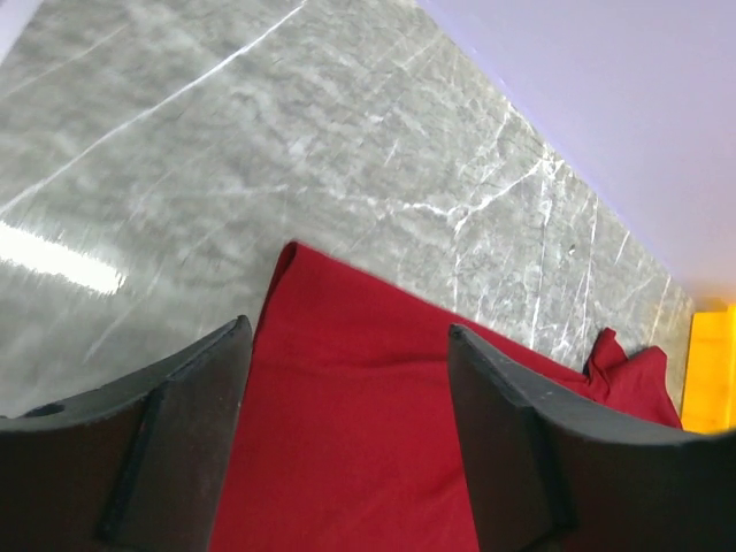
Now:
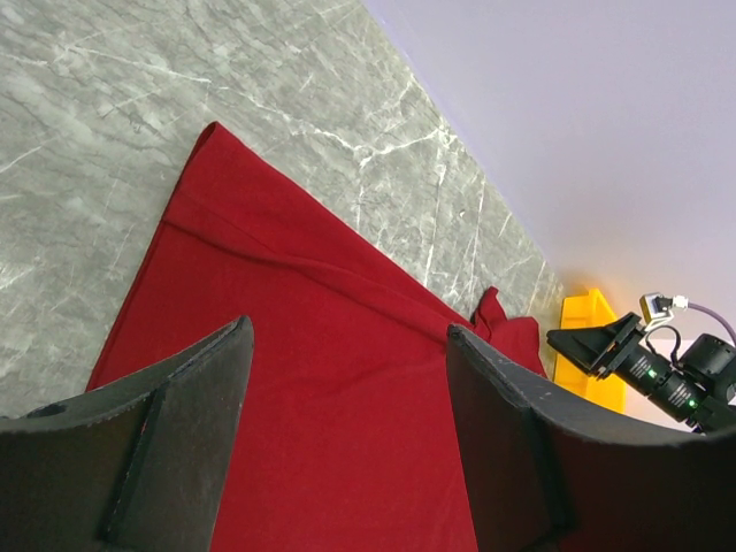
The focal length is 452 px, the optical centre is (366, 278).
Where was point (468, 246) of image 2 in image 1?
[579, 286]
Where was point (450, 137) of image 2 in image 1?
[555, 164]
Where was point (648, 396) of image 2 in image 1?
out of view
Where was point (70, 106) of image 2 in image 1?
[150, 261]
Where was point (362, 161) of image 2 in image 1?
[457, 225]
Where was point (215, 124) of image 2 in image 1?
[294, 244]
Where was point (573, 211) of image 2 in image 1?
[711, 229]
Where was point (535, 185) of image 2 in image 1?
[661, 205]
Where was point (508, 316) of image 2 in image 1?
[628, 354]
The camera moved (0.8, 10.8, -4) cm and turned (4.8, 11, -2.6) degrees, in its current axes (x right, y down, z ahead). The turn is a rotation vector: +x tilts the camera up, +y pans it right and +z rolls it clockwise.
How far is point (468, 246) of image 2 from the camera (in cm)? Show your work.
In image 1: (579, 286)
Lens distortion: small
Without the rotation = (579, 286) rotated by (-4.8, -11, 2.6) degrees = (480, 330)
Shift in y = 330 − 246 = 84 px
Pixels from centre = 330 − 278 = 52 px
Depth = (focal length × move down − pixels from centre × move ahead) ÷ shift = (452 × 10.8 − 52 × (-4)) ÷ 84 = (4881.6 − (-208)) ÷ 84 = 5089.6 ÷ 84 = 60.6 cm
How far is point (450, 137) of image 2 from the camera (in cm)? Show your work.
In image 1: (555, 164)
Lens distortion: small
Without the rotation = (555, 164) rotated by (-4.8, -11, 2.6) degrees = (461, 215)
Shift in y = 215 − 137 = 78 px
Pixels from centre = 215 − 278 = -63 px
Depth = (focal length × move down − pixels from centre × move ahead) ÷ shift = (452 × 10.8 − (-63) × (-4)) ÷ 78 = (4881.6 − 252) ÷ 78 = 4629.6 ÷ 78 = 59.4 cm
